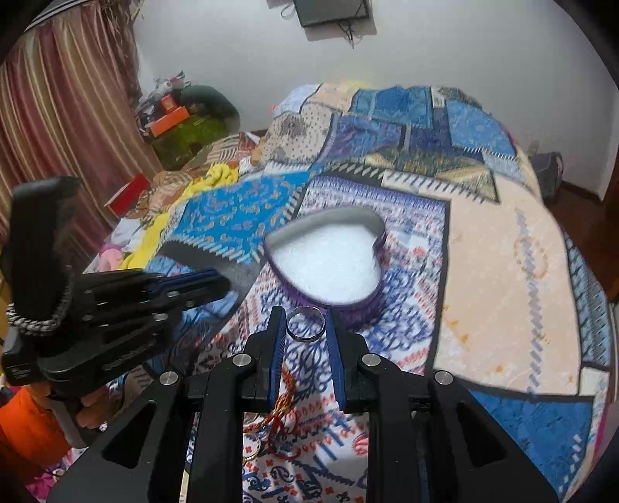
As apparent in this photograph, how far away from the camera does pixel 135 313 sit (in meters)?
0.108

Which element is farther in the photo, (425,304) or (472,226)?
(472,226)

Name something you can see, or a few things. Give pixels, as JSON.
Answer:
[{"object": "larger silver ring", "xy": [305, 323]}]

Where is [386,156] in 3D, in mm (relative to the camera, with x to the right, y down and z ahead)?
(115, -136, 291)

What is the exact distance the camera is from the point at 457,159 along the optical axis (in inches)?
10.96

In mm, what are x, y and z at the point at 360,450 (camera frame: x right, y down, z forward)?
(33, 109, 97)

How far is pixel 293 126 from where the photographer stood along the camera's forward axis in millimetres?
594

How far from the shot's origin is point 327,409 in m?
0.121

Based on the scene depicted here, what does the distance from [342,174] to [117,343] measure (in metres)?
0.281

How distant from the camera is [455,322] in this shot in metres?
0.145

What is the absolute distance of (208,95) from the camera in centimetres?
129.6

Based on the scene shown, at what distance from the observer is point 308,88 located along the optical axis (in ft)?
2.251

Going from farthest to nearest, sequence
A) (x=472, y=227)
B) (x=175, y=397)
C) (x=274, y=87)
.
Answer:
(x=274, y=87) → (x=472, y=227) → (x=175, y=397)

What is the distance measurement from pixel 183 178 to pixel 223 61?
3.561ft

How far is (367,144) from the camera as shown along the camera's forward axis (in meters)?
0.479

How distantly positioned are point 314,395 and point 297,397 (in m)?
0.011

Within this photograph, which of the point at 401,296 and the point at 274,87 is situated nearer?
the point at 401,296

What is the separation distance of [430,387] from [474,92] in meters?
1.566
